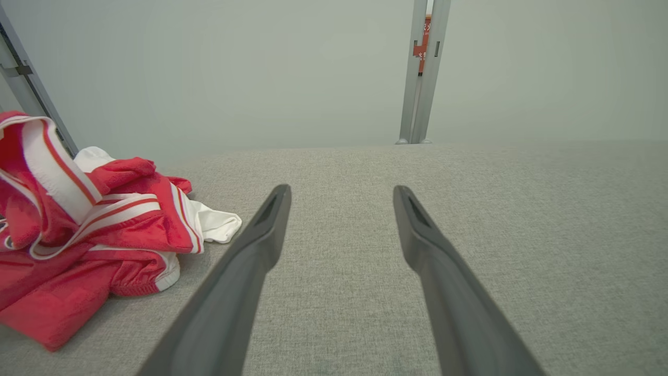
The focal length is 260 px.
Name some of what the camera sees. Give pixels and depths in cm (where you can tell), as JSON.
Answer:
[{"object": "slanted metal bar", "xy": [32, 88]}, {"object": "garment", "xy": [88, 235], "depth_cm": 19.1}]

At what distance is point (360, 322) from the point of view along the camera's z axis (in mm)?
186

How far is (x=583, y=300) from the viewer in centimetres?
19.0

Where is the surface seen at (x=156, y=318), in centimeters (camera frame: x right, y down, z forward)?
(-13.9, 11.0, 19.5)

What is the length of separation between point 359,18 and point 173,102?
52.9cm

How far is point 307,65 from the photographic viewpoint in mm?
639

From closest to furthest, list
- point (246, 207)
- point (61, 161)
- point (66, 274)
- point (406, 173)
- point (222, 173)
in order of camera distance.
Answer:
1. point (61, 161)
2. point (66, 274)
3. point (246, 207)
4. point (406, 173)
5. point (222, 173)

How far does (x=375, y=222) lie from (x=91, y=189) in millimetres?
237

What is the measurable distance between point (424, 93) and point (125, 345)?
72.7 cm

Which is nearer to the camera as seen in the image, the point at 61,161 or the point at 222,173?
the point at 61,161

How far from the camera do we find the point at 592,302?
0.188 m

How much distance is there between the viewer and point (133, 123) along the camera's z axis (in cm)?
70.6

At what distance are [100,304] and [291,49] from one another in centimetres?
60.3

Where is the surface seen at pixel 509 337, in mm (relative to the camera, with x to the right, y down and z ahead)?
(38, 35, 53)

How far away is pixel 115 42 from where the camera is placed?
1.952ft

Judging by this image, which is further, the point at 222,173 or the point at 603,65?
the point at 603,65

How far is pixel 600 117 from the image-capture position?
71.1cm

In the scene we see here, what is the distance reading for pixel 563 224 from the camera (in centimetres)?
25.5
